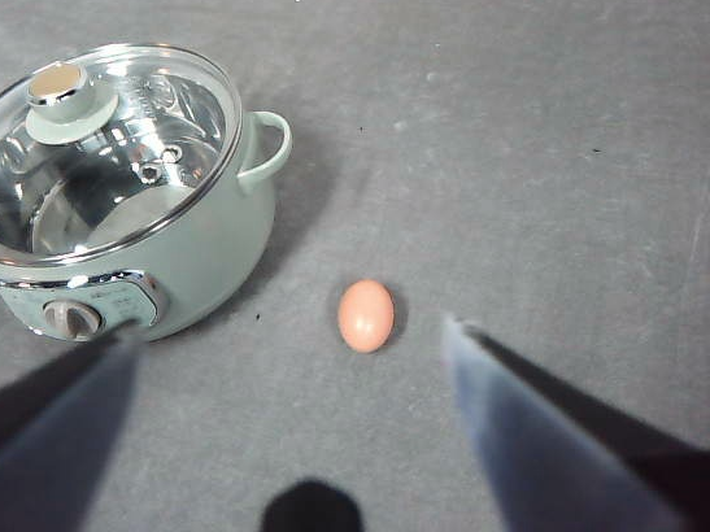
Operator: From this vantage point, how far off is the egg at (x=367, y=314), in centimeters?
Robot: 43.8 centimeters.
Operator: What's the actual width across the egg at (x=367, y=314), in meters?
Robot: It measures about 0.044 meters.
